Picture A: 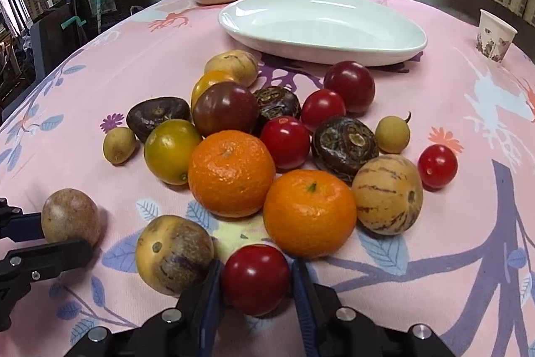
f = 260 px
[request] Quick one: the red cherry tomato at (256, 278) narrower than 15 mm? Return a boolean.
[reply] False
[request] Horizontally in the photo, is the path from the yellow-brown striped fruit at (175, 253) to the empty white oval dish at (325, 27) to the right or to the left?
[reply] Right.
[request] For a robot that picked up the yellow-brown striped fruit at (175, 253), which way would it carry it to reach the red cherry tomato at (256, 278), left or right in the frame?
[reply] Right.
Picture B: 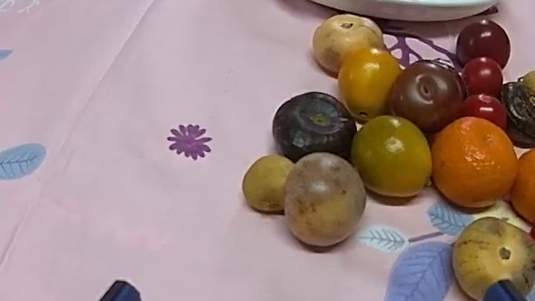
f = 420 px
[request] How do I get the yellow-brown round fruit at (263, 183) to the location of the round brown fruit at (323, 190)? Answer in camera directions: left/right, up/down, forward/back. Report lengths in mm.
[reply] Right 28 mm / down 1 mm / back 26 mm.
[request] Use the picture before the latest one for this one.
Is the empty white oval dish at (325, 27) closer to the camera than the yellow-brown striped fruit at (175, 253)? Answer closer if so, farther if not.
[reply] Farther.
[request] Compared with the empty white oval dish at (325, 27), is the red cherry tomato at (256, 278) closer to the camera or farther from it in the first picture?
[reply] Closer.
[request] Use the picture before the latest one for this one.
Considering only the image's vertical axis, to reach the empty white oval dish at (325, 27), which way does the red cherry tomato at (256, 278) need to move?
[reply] Up.
